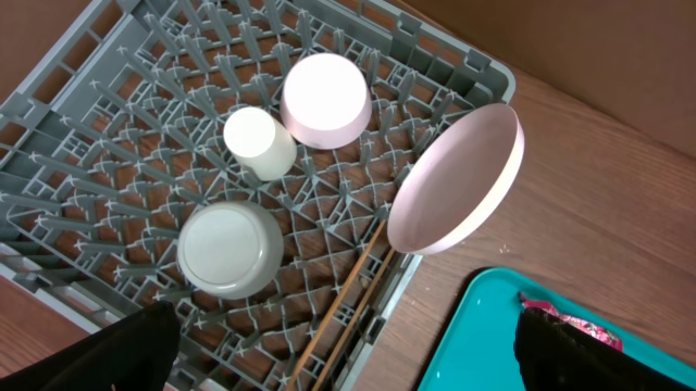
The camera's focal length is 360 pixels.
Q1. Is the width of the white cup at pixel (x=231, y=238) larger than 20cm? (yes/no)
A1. no

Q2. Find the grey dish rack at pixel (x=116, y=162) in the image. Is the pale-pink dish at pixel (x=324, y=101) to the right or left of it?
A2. right

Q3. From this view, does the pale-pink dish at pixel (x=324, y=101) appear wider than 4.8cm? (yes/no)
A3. yes

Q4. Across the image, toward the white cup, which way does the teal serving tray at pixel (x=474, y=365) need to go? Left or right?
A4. left

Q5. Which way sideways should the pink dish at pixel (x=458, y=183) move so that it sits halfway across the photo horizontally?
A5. left

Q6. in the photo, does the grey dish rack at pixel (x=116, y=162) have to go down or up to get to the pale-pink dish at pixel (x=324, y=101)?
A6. up

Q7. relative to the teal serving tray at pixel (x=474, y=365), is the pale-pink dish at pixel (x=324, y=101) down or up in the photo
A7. up

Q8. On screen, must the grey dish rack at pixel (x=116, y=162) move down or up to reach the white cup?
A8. down

